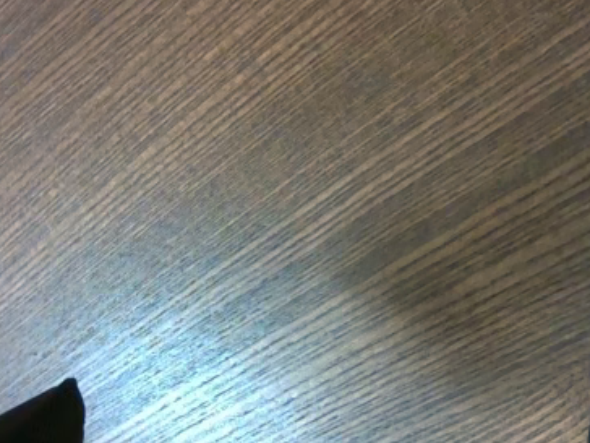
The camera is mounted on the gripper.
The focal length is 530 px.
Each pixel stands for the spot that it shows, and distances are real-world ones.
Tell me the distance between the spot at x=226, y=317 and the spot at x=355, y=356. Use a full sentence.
A string stretched from the spot at x=226, y=317 to the spot at x=355, y=356 would measure 4.2 cm.

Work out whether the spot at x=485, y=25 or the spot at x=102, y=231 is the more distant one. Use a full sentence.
From the camera's viewpoint, the farther of the spot at x=485, y=25 and the spot at x=102, y=231 is the spot at x=102, y=231.

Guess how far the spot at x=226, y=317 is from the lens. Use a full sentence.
From the lens, the spot at x=226, y=317 is about 16.3 cm away.

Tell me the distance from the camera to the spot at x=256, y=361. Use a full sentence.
In this image, the depth of the spot at x=256, y=361 is roughly 15.9 cm.

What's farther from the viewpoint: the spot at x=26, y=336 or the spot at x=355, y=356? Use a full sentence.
Of the two, the spot at x=26, y=336 and the spot at x=355, y=356, the farther is the spot at x=26, y=336.

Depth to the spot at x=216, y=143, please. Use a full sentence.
The distance from the camera to the spot at x=216, y=143 is 16.4 cm.

